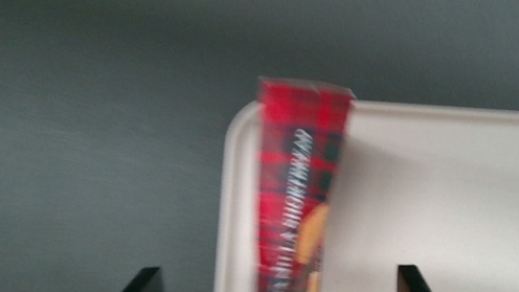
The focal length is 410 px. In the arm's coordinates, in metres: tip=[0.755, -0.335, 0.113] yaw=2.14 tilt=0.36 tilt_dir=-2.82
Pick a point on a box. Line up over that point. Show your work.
Box: at (295, 219)
Going straight down, the gripper lands at: (275, 260)
Gap right in the image ≈ 0.009 m
Gap up in the image ≈ 0.020 m
Image right, in the arm's axes = (cos(yaw), sin(yaw)) = (cos(2.14), sin(2.14)) = (-0.539, 0.842)
Image up, in the arm's axes = (-sin(yaw), cos(yaw)) = (-0.842, -0.539)
Move = gap right · image right + gap up · image up = 0.009 · (-0.539, 0.842) + 0.020 · (-0.842, -0.539) = (-0.022, -0.003) m
Target = tip + move = (0.755, -0.335) + (-0.022, -0.003) = (0.733, -0.338) m
Distance to move = √((-0.022)² + (-0.003)²) = 0.022 m
Lined up before moving (within 0.02 m)? 0.022 ≥ 0.02, so no
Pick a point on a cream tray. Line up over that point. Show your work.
Cream tray: at (482, 230)
Going straight down, the gripper lands at: (275, 260)
Gap right in the image ≈ 0.141 m
Gap up in the image ≈ 0.009 m
Image right, in the arm's axes = (cos(yaw), sin(yaw)) = (cos(2.14), sin(2.14)) = (-0.539, 0.842)
Image up, in the arm's axes = (-sin(yaw), cos(yaw)) = (-0.842, -0.539)
Move = gap right · image right + gap up · image up = 0.141 · (-0.539, 0.842) + 0.009 · (-0.842, -0.539) = (-0.084, 0.114) m
Target = tip + move = (0.755, -0.335) + (-0.084, 0.114) = (0.671, -0.221) m
Distance to move = √((-0.084)² + 0.114²) = 0.142 m
Lined up before moving (within 0.02 m)? 0.142 ≥ 0.02, so no
